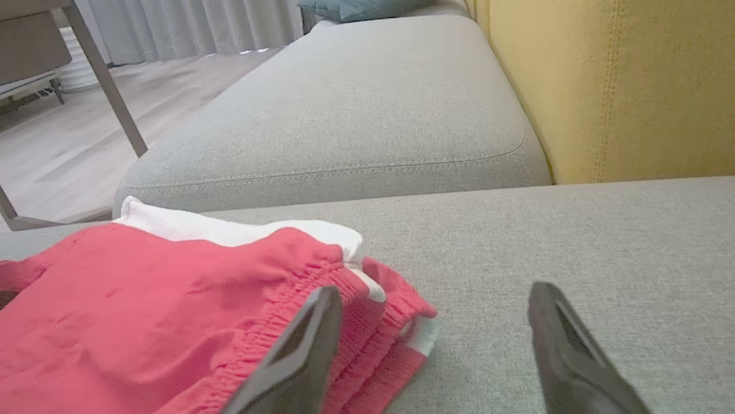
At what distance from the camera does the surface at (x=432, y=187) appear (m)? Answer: approximately 0.537 m
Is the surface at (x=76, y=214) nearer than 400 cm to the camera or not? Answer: yes
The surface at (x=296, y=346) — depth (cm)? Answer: approximately 8.8 cm
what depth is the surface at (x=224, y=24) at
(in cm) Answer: approximately 371.8 cm
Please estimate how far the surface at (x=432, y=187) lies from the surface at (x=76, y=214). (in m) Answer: approximately 1.290 m
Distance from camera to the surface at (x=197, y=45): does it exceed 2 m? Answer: yes
